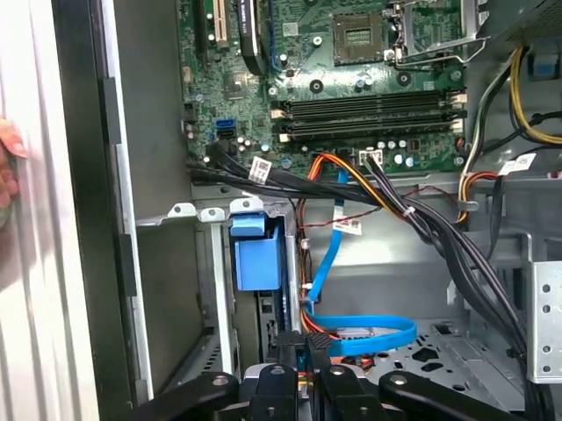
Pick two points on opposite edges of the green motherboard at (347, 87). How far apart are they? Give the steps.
Actual span ≈ 24.3 cm
Edges: (183, 87), (463, 87)
Span in the image = 463 − 183 = 280 px
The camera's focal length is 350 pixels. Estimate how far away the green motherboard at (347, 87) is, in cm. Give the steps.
Depth = focal length × actual span ÷ span in the image = 350 × 24.3 ÷ 280 = 30.4 cm
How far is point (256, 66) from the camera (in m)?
0.261
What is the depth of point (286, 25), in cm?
30.3
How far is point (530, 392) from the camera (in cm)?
19.0
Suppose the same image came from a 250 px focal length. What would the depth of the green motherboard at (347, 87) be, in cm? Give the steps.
Depth = focal length × actual span ÷ span in the image = 250 × 24.3 ÷ 280 = 21.7 cm
